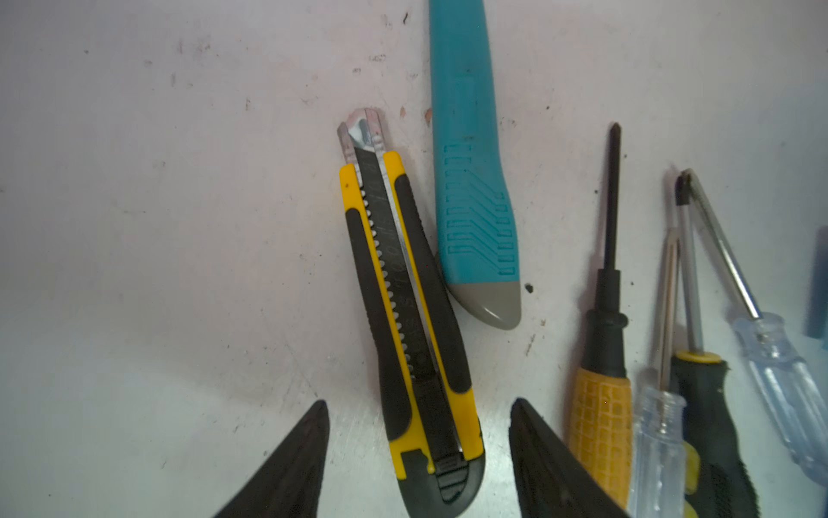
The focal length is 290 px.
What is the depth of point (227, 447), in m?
0.128
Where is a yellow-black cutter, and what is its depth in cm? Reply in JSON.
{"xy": [429, 412], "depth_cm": 11.7}
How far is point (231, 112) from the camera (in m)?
0.134
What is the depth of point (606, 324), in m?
0.123
